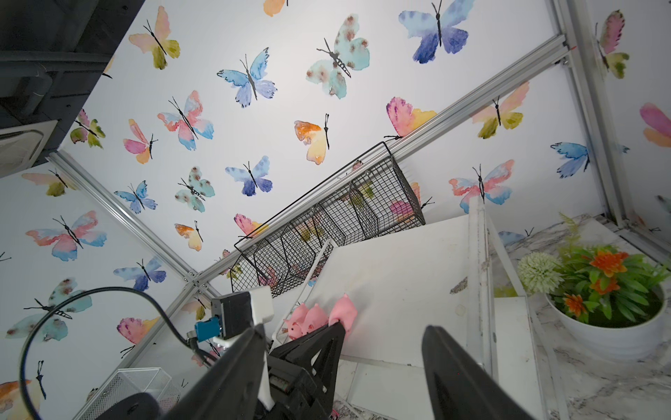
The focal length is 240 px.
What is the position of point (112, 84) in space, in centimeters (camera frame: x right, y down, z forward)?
(-57.9, -29.7, 60.3)

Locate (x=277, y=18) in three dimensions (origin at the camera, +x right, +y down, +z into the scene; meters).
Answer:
(-0.125, -0.369, 0.488)

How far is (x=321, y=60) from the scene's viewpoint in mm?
510

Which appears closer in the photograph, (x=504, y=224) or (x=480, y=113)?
(x=480, y=113)

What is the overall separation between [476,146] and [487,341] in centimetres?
45.7

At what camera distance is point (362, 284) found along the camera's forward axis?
0.357 metres

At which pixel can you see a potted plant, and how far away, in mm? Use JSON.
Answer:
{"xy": [606, 291], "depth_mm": 326}

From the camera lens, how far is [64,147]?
70.8cm

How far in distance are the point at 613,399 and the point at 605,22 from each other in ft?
1.809

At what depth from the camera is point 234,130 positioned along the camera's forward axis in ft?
2.025

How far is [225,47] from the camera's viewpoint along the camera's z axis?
0.528 meters

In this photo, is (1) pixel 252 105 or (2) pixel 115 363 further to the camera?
(2) pixel 115 363

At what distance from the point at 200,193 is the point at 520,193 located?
88.2 cm

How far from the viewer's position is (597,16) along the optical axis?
38.4 centimetres

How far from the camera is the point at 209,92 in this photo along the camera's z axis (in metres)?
0.581

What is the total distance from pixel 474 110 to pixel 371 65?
0.782ft

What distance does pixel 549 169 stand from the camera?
0.535 meters

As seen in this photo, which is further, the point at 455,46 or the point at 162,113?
the point at 162,113
